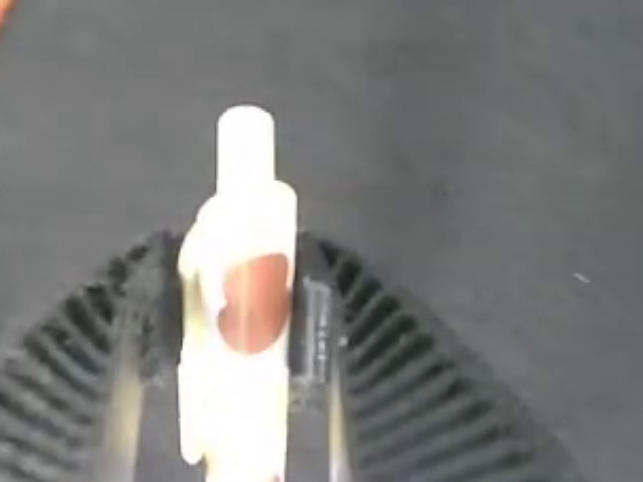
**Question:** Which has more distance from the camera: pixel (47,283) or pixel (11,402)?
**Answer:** pixel (47,283)

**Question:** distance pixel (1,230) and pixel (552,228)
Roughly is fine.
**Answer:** 0.13 metres

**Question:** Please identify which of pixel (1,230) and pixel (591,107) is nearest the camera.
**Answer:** pixel (591,107)

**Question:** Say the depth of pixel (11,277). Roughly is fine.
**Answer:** 0.24 metres

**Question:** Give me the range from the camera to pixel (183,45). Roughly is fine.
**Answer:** 0.21 metres

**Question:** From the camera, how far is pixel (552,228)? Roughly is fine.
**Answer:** 0.21 metres

